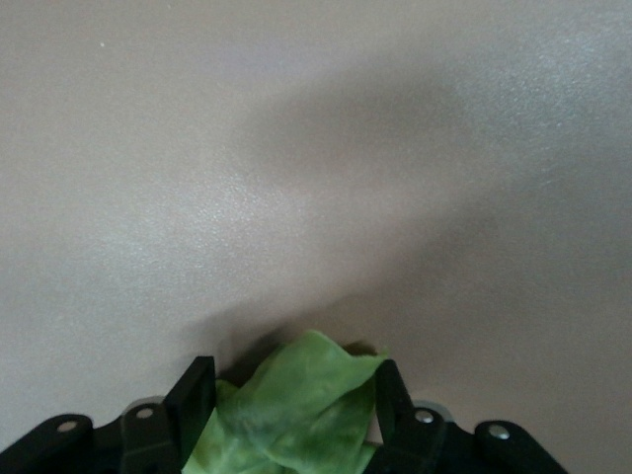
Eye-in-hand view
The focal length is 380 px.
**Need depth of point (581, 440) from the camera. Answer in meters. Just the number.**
0.153

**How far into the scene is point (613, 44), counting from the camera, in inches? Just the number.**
5.1

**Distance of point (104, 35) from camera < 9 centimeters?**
nope

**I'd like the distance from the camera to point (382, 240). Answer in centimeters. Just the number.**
14.4

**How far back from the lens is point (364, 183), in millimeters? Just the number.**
141

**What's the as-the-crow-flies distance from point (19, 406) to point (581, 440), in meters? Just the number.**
0.234

